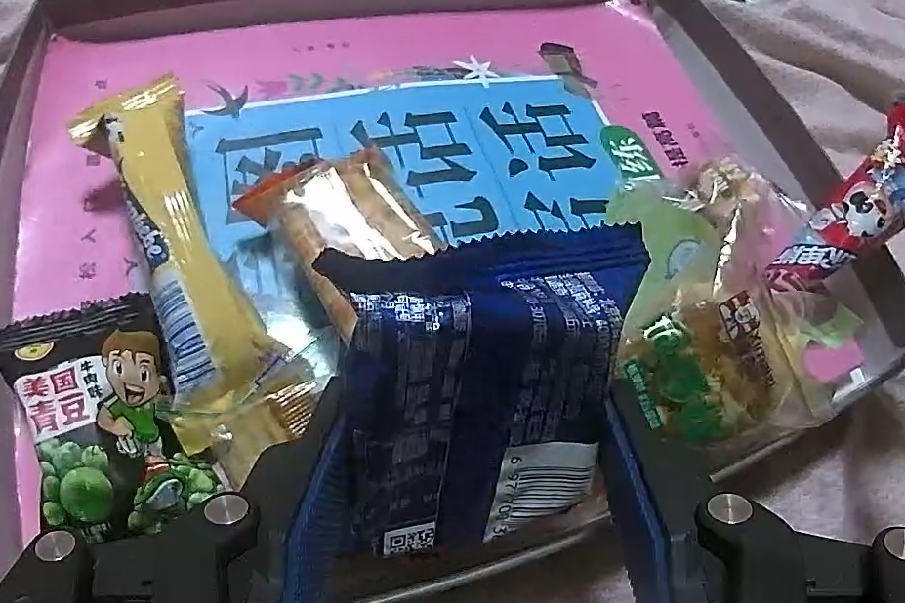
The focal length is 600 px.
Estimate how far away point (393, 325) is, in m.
0.096
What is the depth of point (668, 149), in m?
0.241
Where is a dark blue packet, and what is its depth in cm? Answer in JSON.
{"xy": [483, 351], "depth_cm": 10.0}
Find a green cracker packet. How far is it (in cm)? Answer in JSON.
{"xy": [87, 378], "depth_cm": 11.5}
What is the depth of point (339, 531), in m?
0.092
